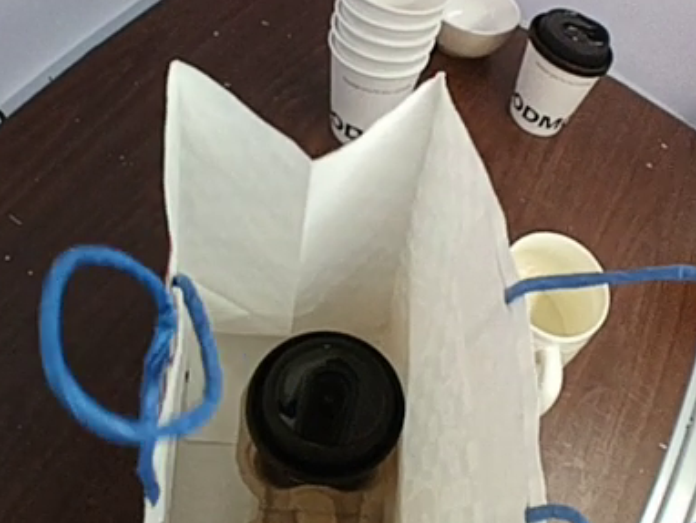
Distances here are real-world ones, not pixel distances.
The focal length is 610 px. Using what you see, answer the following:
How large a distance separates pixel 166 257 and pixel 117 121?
17.1cm

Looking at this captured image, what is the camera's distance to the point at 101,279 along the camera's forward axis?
0.478m

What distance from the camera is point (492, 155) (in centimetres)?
60.6

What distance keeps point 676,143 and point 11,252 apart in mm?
731

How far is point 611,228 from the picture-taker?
582 mm

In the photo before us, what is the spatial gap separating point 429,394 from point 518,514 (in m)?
0.108

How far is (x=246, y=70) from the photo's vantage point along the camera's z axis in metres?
0.622

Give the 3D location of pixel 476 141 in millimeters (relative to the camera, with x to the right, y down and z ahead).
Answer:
(133, -122, 612)

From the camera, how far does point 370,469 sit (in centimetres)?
32.6

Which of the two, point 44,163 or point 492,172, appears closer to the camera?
point 44,163

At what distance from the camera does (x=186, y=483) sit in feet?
1.339

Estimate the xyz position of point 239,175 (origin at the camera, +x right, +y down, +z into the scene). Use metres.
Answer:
(-0.047, -0.038, 0.263)

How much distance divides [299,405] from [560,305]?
0.257 metres

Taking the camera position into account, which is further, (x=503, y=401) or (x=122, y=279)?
(x=122, y=279)

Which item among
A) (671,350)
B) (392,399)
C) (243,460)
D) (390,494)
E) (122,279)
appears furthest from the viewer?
(671,350)

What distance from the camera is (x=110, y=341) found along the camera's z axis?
1.485 ft

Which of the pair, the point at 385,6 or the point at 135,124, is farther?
the point at 135,124

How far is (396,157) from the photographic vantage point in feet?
0.877

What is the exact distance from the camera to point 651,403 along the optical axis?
1.613 feet

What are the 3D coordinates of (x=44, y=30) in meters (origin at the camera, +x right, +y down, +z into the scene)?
(-0.323, -0.252, 0.572)

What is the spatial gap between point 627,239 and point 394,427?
0.373m

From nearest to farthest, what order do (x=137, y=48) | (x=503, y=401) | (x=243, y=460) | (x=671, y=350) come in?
(x=503, y=401) → (x=243, y=460) → (x=671, y=350) → (x=137, y=48)

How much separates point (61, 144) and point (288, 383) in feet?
1.203
